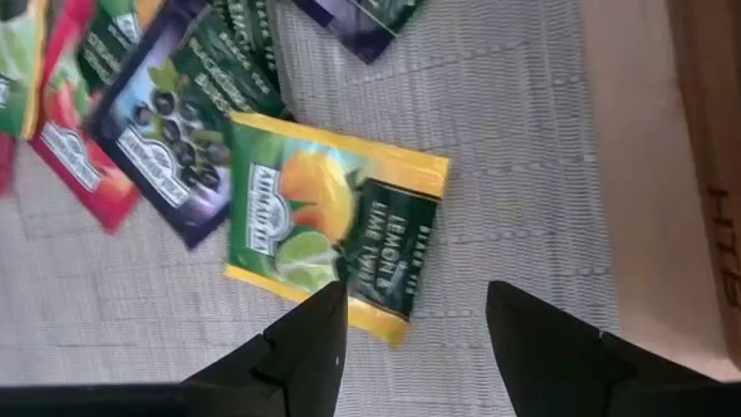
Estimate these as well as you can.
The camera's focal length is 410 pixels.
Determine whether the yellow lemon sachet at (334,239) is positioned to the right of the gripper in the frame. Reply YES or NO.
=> NO.
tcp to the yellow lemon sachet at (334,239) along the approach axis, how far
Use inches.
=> 1.1
